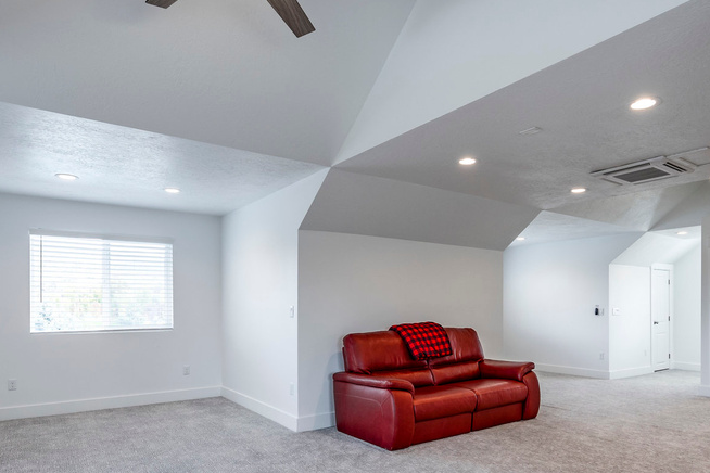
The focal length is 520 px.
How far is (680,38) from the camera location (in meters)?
2.18

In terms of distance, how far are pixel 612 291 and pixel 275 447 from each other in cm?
589

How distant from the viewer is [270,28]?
131 inches

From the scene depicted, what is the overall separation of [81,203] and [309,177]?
3071mm

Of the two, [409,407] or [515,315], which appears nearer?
[409,407]

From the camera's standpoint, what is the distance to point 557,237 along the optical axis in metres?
8.21

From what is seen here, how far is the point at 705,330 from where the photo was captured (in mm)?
6233

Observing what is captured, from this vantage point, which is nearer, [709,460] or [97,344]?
[709,460]

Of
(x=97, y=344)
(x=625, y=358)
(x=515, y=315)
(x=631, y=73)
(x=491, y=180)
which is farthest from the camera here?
(x=515, y=315)

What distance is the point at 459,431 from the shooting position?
4.57 meters

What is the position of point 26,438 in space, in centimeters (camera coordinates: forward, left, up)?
(497, 295, -187)

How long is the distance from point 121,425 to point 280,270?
2214 millimetres

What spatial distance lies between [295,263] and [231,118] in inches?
68.2

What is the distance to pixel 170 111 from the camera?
369cm

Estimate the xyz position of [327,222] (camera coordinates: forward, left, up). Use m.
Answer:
(5.20, 0.25, 0.12)

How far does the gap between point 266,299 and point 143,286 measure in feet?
6.02

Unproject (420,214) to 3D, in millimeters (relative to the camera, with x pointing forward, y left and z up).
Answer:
(5529, -730, 229)

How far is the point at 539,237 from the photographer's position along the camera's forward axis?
8.29 metres

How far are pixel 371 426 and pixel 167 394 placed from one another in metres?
3.22

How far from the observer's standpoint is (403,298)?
585 cm

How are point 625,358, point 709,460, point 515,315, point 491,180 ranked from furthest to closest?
point 515,315 > point 625,358 > point 491,180 > point 709,460

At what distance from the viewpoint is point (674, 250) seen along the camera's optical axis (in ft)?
27.7
